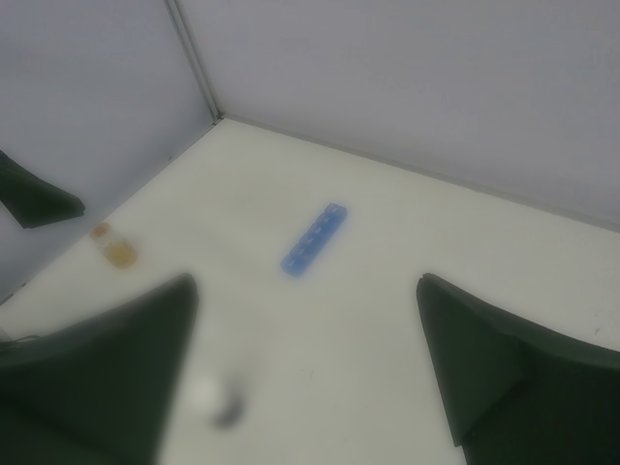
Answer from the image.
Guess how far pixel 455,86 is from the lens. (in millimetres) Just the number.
644
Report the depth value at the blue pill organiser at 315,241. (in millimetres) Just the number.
695
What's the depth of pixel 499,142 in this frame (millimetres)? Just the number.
670
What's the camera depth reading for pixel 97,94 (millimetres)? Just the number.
831
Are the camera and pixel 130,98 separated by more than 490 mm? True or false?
true
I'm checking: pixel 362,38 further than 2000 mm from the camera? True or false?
false
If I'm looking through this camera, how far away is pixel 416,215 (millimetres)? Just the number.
715
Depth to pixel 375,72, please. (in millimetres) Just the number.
715
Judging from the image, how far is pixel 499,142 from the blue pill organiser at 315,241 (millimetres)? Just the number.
375
